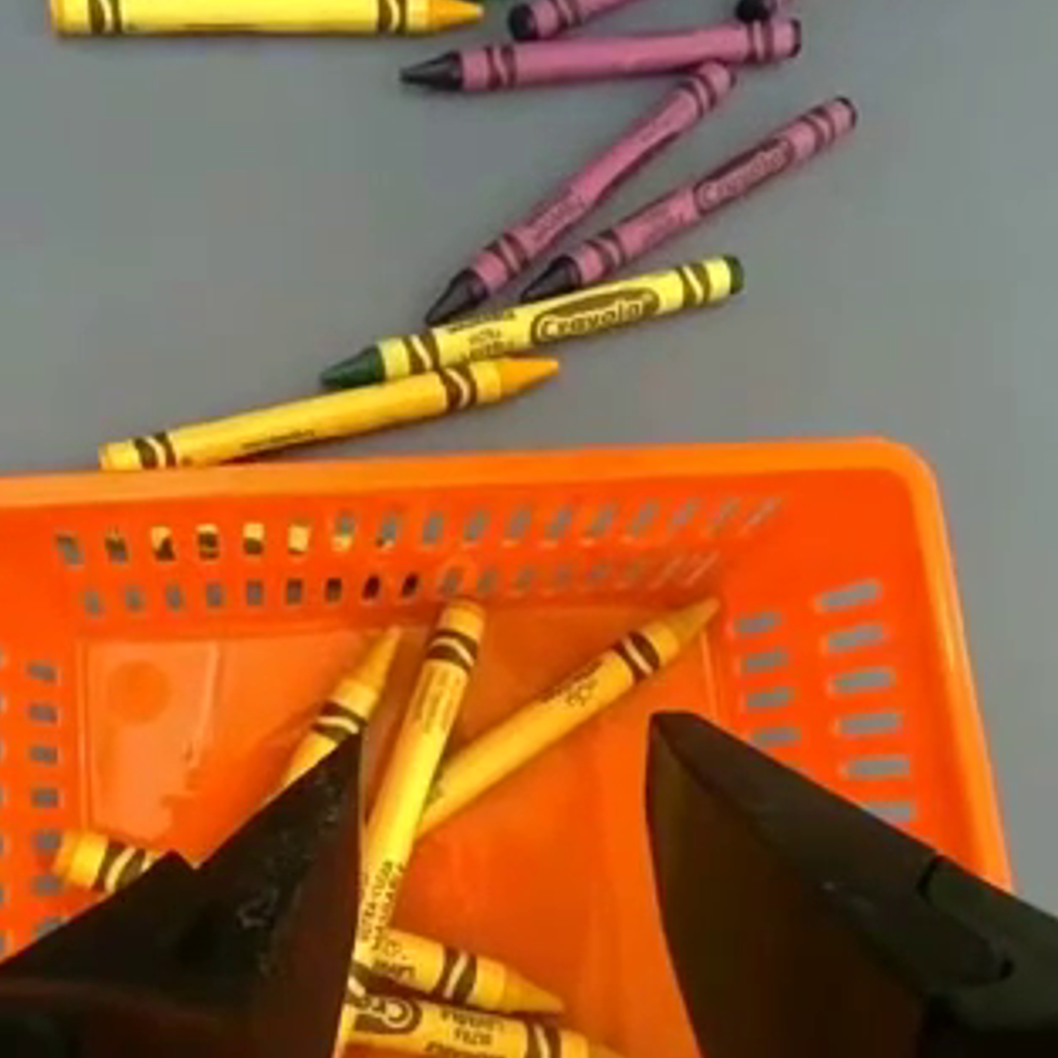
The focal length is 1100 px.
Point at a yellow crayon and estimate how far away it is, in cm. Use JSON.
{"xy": [650, 295], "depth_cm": 22.5}
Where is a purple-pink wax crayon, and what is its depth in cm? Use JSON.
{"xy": [701, 89], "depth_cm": 23.7}
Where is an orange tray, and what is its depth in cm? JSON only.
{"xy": [140, 613], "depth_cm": 19.5}
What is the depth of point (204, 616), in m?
0.199
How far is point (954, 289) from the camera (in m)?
0.243
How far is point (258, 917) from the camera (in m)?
0.065
